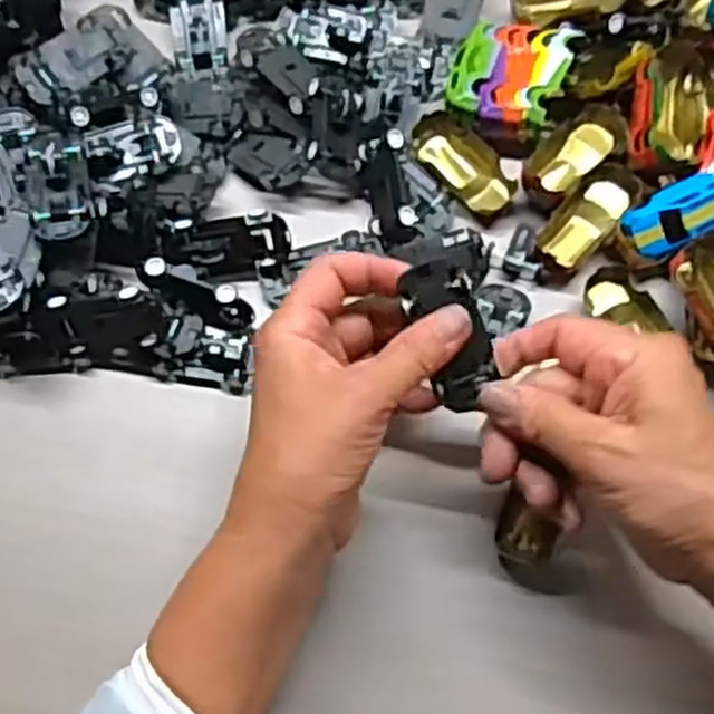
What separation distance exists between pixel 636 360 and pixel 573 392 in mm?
33

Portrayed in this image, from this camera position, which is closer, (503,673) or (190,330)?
(503,673)

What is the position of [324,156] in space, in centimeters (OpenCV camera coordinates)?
(-1.8, -10.5, 47.5)

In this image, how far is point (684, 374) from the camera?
336mm

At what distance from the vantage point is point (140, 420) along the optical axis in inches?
17.12

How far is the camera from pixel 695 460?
0.318 m

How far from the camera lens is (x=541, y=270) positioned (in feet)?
1.527

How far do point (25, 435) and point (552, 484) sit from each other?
0.259m

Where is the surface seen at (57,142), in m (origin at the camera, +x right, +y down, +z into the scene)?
(-0.149, -0.106, 0.443)

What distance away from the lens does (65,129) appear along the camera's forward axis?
46.2cm

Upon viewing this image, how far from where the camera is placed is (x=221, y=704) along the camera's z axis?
32.3cm

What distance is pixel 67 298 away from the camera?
0.433 metres

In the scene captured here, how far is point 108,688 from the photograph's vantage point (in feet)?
1.078

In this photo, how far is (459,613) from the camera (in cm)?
41.7

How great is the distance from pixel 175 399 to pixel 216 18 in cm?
23.4

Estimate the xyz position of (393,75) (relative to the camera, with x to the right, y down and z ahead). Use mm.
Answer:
(20, -154, 501)

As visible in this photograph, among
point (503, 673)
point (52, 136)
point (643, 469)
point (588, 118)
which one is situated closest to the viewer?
point (643, 469)

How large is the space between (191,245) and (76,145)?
7.7 cm

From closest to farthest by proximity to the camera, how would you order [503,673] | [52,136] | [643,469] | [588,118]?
[643,469] → [503,673] → [52,136] → [588,118]

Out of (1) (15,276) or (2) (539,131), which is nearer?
(1) (15,276)

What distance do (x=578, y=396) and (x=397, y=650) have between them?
150mm

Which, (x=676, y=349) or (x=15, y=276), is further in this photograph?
(x=15, y=276)

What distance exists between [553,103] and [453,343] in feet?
0.667
